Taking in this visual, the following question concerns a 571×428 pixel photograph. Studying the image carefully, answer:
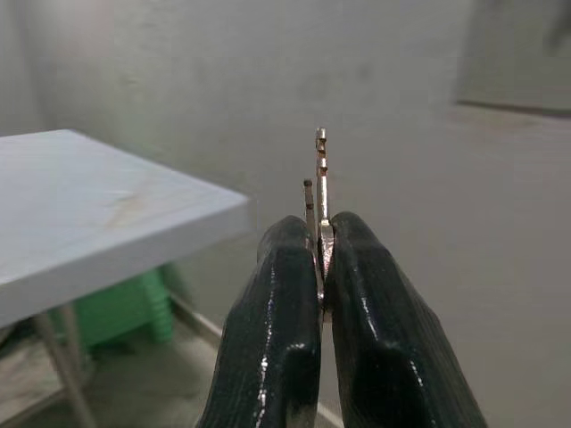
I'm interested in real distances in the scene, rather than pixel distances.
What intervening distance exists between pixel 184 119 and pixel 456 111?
2.073ft

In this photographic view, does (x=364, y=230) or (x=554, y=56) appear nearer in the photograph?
(x=364, y=230)

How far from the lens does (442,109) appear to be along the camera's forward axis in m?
0.492

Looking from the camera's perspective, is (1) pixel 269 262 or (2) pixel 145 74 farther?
(2) pixel 145 74

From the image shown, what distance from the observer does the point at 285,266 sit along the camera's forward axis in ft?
0.230

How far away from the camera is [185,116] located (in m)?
0.879

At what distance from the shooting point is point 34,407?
0.900 metres

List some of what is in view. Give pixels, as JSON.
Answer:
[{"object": "green stool", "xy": [115, 308]}, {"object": "keys", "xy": [318, 169]}]

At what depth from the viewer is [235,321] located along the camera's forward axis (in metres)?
0.063

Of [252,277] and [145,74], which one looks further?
[145,74]

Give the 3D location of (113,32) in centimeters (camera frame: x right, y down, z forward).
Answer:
(-44.8, -45.8, 92.9)

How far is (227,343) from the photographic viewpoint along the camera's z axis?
6.1 centimetres

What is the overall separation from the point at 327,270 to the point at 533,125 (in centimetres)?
46.6

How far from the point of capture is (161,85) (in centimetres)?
89.0

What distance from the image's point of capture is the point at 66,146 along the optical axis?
89.9cm

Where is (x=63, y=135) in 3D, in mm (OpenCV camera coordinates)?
(-546, -179, 877)

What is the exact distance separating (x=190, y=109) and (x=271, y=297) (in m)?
0.873

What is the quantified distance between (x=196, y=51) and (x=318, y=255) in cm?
85.1
